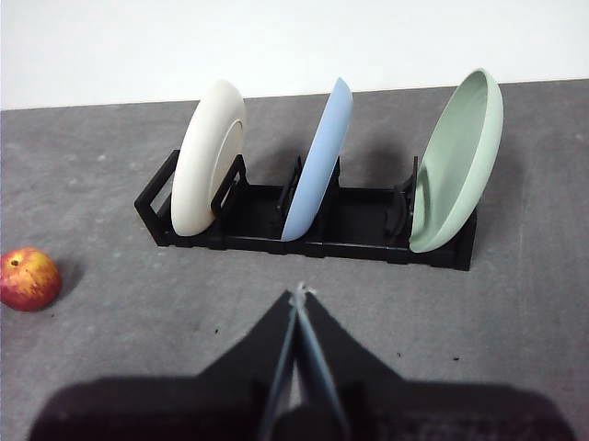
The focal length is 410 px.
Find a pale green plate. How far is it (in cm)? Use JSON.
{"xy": [461, 152], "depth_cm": 45.6}
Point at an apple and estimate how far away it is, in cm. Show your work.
Pixel: (29, 279)
Edge pixels: (30, 247), (30, 310)
Apparent size = 310 - 247 = 63 px
Physical size ≈ 7.5 cm
Distance from the camera = focal length · physical size / apparent size = 410 · 7.5 / 63 = 48.8 cm
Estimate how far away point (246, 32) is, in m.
0.755
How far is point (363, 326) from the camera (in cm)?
43.4
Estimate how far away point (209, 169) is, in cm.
45.4
